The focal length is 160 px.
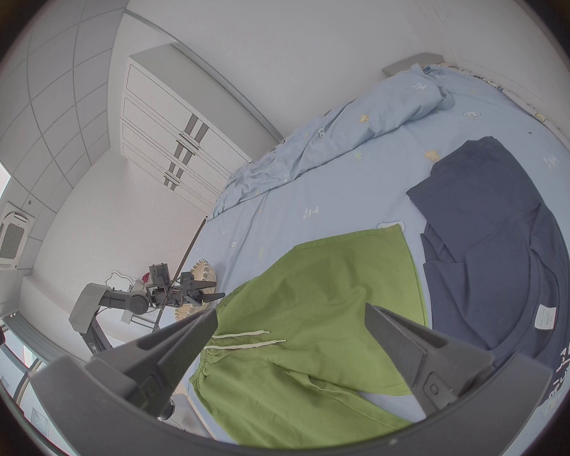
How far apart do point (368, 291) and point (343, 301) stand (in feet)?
0.152

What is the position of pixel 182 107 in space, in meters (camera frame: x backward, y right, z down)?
(-0.985, -0.829, -0.973)

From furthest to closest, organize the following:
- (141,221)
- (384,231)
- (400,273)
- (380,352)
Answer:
(141,221), (384,231), (400,273), (380,352)

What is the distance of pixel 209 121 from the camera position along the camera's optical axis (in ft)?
3.553

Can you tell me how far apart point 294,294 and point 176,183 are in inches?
90.38

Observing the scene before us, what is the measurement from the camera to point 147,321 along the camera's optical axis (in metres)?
2.208

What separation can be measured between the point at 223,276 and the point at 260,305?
338 mm

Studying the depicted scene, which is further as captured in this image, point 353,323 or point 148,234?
point 148,234

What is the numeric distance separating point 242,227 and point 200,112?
107.0 cm

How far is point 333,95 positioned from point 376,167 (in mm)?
1228

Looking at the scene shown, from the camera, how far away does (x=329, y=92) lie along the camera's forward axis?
43.29 inches

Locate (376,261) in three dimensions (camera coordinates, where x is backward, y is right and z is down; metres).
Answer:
(-0.251, 0.156, 0.057)

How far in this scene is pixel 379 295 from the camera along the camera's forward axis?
0.711ft

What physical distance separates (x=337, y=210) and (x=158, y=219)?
2.941 m

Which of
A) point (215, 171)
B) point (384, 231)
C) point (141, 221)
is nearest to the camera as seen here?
point (384, 231)

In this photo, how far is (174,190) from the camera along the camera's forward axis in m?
2.067

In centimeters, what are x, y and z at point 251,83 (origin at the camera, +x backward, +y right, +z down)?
(-117.4, -31.4, -132.9)

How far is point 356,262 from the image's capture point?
10.87 inches

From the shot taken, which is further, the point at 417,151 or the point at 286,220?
the point at 286,220

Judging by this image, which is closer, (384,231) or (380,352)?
(380,352)

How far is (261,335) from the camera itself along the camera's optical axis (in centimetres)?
30.8

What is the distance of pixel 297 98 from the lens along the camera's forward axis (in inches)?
47.85

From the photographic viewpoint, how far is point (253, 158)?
1.357 m
